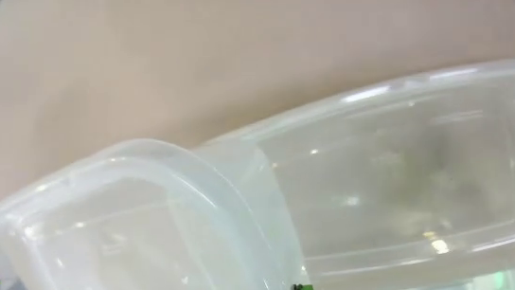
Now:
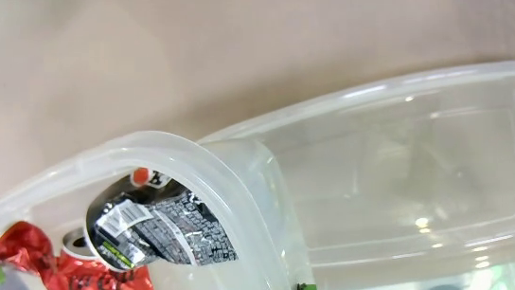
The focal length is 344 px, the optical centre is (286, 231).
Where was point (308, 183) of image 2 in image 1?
[311, 192]
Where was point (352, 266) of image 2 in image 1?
[355, 274]
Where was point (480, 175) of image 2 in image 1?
[478, 182]
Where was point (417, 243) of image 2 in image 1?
[417, 250]
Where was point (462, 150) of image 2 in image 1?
[459, 158]
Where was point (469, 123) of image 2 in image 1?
[465, 131]
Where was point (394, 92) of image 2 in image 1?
[392, 103]
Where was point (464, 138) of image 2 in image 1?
[461, 146]
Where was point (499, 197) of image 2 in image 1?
[497, 204]
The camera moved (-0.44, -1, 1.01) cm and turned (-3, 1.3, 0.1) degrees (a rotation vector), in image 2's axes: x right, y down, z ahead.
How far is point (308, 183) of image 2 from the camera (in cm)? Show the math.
Match in image 1: (311, 192)
Lens distortion: small
Without the rotation = (311, 192) rotated by (3, -1.3, -0.1) degrees = (303, 174)
Disparity in y = 174 − 183 = -9 px, too small to triangulate
Estimated depth ≈ 33.1 cm
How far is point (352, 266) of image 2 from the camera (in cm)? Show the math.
Match in image 1: (355, 274)
Lens distortion: small
Without the rotation = (355, 274) rotated by (3, -1.3, -0.1) degrees = (347, 256)
Disparity in y = 256 − 266 = -10 px
Pixels from centre = 256 − 231 = 25 px
Depth = (focal length × move down − pixels from centre × move ahead) / disparity = (344 × (-1) − 25 × 1.01) / (-10) = (-344 − 25.25) / (-10) = -369.25 / (-10) = 36.9 cm
